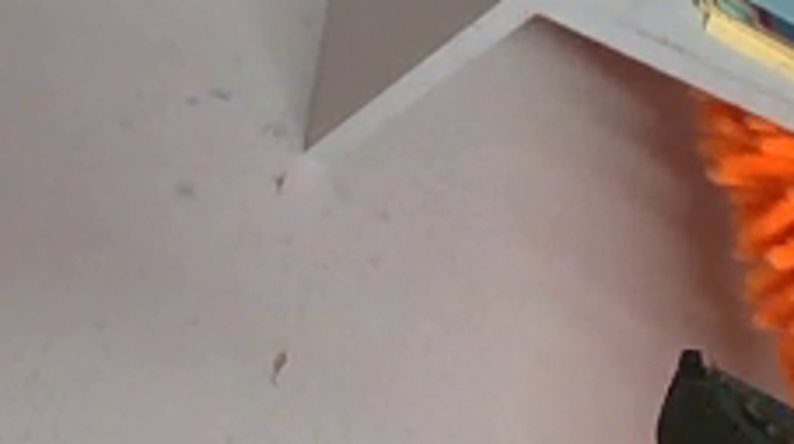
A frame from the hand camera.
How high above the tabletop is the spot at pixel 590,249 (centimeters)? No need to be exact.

Its height is 0 cm.

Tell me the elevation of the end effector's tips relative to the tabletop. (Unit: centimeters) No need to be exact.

The tips are 24 cm up.

